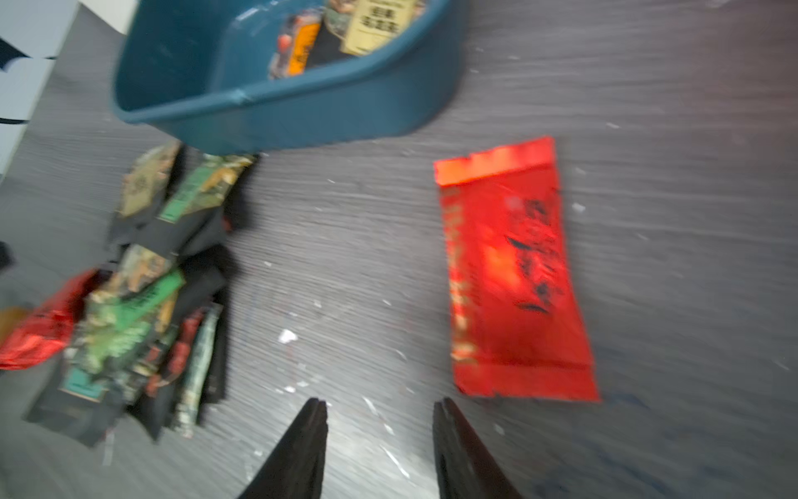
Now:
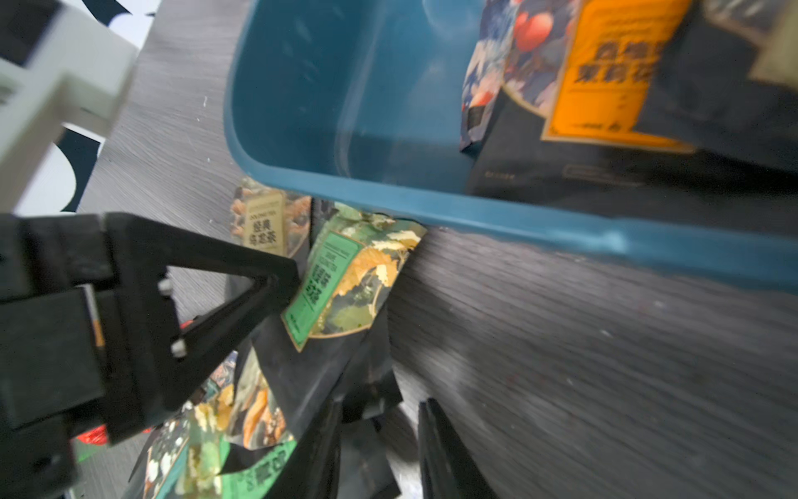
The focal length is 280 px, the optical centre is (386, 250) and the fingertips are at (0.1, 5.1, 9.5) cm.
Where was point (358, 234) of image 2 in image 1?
[217, 165]
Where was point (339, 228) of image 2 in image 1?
[205, 164]
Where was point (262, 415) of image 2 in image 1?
[143, 272]
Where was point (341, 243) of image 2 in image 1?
[205, 170]
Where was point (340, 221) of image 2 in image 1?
[207, 162]
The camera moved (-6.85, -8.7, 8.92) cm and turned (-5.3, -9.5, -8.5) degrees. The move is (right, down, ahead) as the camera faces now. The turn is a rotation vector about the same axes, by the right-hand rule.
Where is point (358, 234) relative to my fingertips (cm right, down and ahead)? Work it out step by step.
In image 1: (217, 165)
Lens distortion: small
Without the rotation = (217, 165) rotated by (5.3, 9.5, 8.5) degrees = (285, 124)
Shift in y = 124 − 234 = -110 px
Pixels from centre = 124 − 250 = -126 px
Depth = (focal length × move down − pixels from centre × move ahead) ÷ shift = (280 × (-8.7) − (-126) × 8.92) ÷ (-110) = (-2436 − (-1123.92)) ÷ (-110) = -1312.08 ÷ (-110) = 11.9 cm
Right of the camera = (x − centre x) × depth ÷ focal length = (358 − 386) × 11.9 ÷ 280 = -1.2 cm
Down from the camera = (y − centre y) × depth ÷ focal length = (234 − 250) × 11.9 ÷ 280 = -0.7 cm
Offset = (right, down, depth) − fingertips = (-1.2, -0.7, 11.9) − (0.1, 5.1, 9.5) = (-1.3, -5.8, 2.4) cm
Between the fingers? no
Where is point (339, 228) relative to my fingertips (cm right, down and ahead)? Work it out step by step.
In image 1: (205, 164)
Lens distortion: small
Without the rotation = (205, 164) rotated by (5.3, 9.5, 8.5) degrees = (275, 122)
Shift in y = 122 − 228 = -106 px
Pixels from centre = 122 − 250 = -128 px
Depth = (focal length × move down − pixels from centre × move ahead) ÷ shift = (280 × (-8.7) − (-128) × 8.92) ÷ (-106) = (-2436 − (-1141.76)) ÷ (-106) = -1294.24 ÷ (-106) = 12.2 cm
Right of the camera = (x − centre x) × depth ÷ focal length = (339 − 386) × 12.2 ÷ 280 = -2.0 cm
Down from the camera = (y − centre y) × depth ÷ focal length = (228 − 250) × 12.2 ÷ 280 = -1.0 cm
Offset = (right, down, depth) − fingertips = (-2.0, -1.0, 12.2) − (0.1, 5.1, 9.5) = (-2.1, -6.1, 2.7) cm
Between the fingers? no
